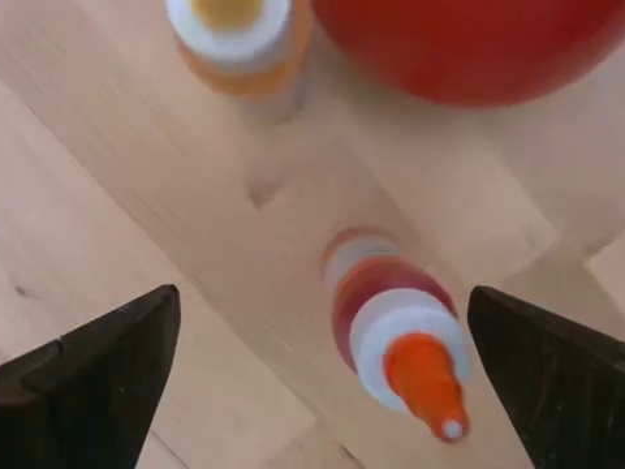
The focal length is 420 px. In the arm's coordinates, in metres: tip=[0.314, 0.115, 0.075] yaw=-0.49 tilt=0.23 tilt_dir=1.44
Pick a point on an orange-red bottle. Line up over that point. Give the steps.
Orange-red bottle: at (400, 331)
Going straight down, the gripper lands at: (332, 259)
Offset right in the image ~ 0.015 m
Offset up in the image ~ -0.001 m
Image right, in the arm's axes = (cos(yaw), sin(yaw)) = (cos(-0.49), sin(-0.49)) = (0.882, -0.471)
Image up, in the arm's axes = (-sin(yaw), cos(yaw)) = (0.471, 0.882)
Move = offset right * image right + offset up * image up = 0.015 * (0.882, -0.471) + (-0.001) * (0.471, 0.882) = (0.013, -0.008) m
New position = tip + move = (0.314, 0.115) + (0.013, -0.008) = (0.327, 0.107) m
Distance to move = sqrt(0.013**2 + (-0.008)**2) = 0.015 m
Lined up before the move (within 0.02 m)? 0.015 < 0.02, so yes
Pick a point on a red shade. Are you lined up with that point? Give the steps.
Red shade: at (478, 46)
Going straight down, the gripper lands at: (332, 259)
Offset right in the image ~ 0.038 m
Offset up in the image ~ 0.069 m
Image right, in the arm's axes = (cos(yaw), sin(yaw)) = (cos(-0.49), sin(-0.49)) = (0.882, -0.471)
Image up, in the arm's axes = (-sin(yaw), cos(yaw)) = (0.471, 0.882)
Move = offset right * image right + offset up * image up = 0.038 * (0.882, -0.471) + 0.069 * (0.471, 0.882) = (0.066, 0.043) m
New position = tip + move = (0.314, 0.115) + (0.066, 0.043) = (0.380, 0.158) m
Distance to move = sqrt(0.066**2 + 0.043**2) = 0.079 m
Lined up (within 0.02 m)? 0.079 >= 0.02, so no
